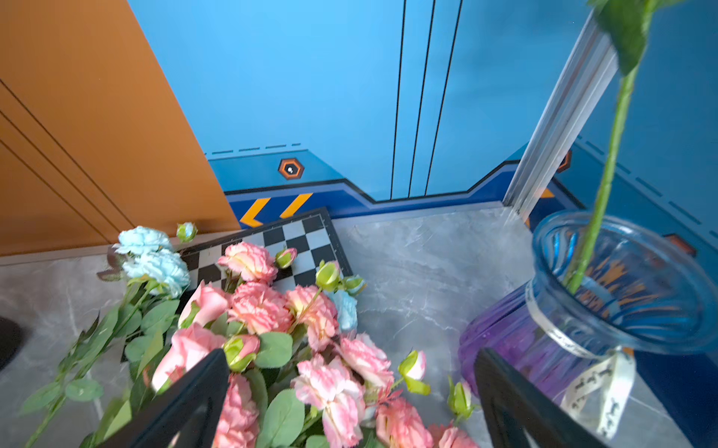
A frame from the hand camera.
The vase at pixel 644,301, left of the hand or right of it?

Right.

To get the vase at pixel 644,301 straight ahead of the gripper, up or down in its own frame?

Down.

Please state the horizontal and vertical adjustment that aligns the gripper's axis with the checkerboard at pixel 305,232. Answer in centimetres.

8.5 cm to the left, then 13.3 cm down.

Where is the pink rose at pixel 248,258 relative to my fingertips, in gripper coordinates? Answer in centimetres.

13.9 cm to the left, then 10.7 cm down, then 21.4 cm forward.

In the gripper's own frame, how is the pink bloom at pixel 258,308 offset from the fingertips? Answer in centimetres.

9.4 cm to the left, then 10.0 cm down, then 12.4 cm forward.

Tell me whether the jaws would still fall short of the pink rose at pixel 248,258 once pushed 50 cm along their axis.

No.

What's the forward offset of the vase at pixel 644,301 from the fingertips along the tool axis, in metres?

Roughly 0.075 m.

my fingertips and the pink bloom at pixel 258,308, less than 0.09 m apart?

No.

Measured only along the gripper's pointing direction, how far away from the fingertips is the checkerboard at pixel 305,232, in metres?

Roughly 0.327 m.

